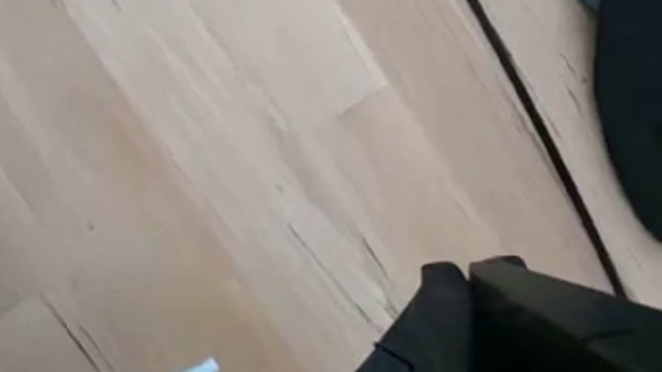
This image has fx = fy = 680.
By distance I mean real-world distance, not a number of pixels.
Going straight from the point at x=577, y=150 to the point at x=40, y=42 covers 210 mm.
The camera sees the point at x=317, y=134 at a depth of 253 mm.
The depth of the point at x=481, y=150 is 270 mm.
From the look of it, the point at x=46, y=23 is 236 mm from the camera.
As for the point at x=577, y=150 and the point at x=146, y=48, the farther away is the point at x=577, y=150.
